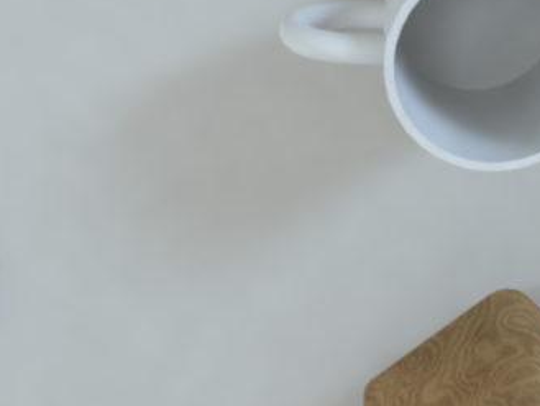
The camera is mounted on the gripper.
Prompt: From where this photo was taken, how far away is the mug at x=476, y=43?
Response: Seen from the camera, the mug at x=476, y=43 lies at a depth of 326 mm.

Prompt: What's the camera's distance to the spot at x=266, y=89?
Response: The distance between the lens and the spot at x=266, y=89 is 351 mm.

Prompt: Kindly provide the distance between the spot at x=266, y=89 and the mug at x=476, y=43.
Response: Between the spot at x=266, y=89 and the mug at x=476, y=43, the distance is 89 mm.

Prompt: In this image, which is closer: the spot at x=125, y=132 or the spot at x=212, y=403?
Response: Comparing the spot at x=125, y=132 with the spot at x=212, y=403, the nearer to the camera is the spot at x=125, y=132.

Prompt: How far into the scene is the spot at x=183, y=51, counting from the camera?
Response: The picture puts the spot at x=183, y=51 at a depth of 348 mm.

Prompt: I want to know how far the spot at x=143, y=61 is from the camera.
Response: In camera coordinates, the spot at x=143, y=61 has a depth of 353 mm.

Prompt: Roughly how far is the spot at x=212, y=403 from the spot at x=178, y=63 in the actual scene?
Response: As the crow flies, the spot at x=212, y=403 to the spot at x=178, y=63 is 176 mm.

Prompt: What distance is the spot at x=178, y=63 from the camera at?
Response: Measured from the camera, the spot at x=178, y=63 is 351 mm away.

